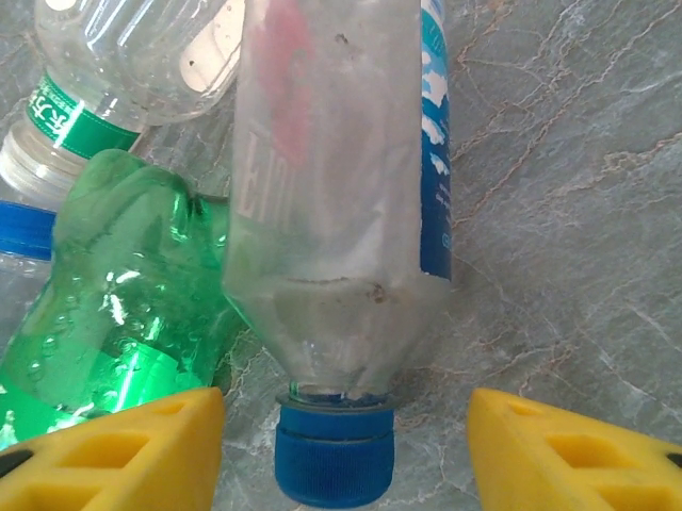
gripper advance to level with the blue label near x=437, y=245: 14 mm.
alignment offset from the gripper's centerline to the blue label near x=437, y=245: 20 mm right / 34 mm up.
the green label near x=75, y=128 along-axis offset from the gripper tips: 95 mm.
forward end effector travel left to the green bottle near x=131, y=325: 23 mm.
